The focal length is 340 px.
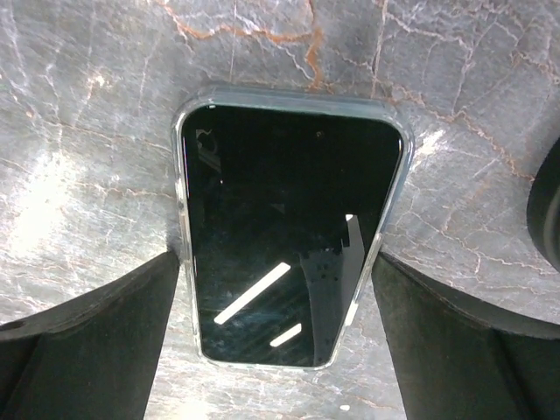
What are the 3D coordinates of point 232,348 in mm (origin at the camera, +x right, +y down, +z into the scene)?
(-24, 71, 176)

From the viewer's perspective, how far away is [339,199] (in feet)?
0.394

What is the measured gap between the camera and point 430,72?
103mm

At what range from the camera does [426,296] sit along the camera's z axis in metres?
0.094

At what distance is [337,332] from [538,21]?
0.141 metres

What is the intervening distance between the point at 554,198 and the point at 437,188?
1.51 inches

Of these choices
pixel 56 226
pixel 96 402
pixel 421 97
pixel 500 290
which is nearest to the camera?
pixel 96 402

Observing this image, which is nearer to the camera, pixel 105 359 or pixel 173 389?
pixel 105 359

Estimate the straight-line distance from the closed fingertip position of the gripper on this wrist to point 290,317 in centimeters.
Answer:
3.2

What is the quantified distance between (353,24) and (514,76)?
0.173ft

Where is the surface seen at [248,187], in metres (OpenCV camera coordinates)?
(-0.010, -0.008, 0.117)

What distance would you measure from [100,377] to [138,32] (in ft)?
0.306

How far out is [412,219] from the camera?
13.7 cm

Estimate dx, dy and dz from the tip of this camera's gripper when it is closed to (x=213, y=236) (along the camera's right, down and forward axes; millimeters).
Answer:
(-23, -11, -18)

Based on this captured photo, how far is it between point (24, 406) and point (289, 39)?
105 mm

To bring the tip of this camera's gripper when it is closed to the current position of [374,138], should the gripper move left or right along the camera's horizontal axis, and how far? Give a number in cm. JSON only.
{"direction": "right", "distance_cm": 3.2}

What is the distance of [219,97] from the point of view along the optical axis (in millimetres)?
100

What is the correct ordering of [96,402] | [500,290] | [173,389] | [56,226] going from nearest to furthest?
[96,402] < [56,226] < [500,290] < [173,389]

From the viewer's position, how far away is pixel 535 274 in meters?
0.156

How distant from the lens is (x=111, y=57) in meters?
0.101

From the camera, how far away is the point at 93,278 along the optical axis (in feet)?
0.525

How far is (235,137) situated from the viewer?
0.349ft

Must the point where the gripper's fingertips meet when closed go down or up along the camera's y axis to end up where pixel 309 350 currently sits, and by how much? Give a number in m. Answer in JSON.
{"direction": "down", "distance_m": 0.052}

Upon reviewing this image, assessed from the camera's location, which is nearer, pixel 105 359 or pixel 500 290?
pixel 105 359

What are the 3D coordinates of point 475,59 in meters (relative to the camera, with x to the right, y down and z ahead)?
(0.059, -0.045, 0.101)

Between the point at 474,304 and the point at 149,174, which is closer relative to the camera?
the point at 474,304

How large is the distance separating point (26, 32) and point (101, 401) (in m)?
0.103
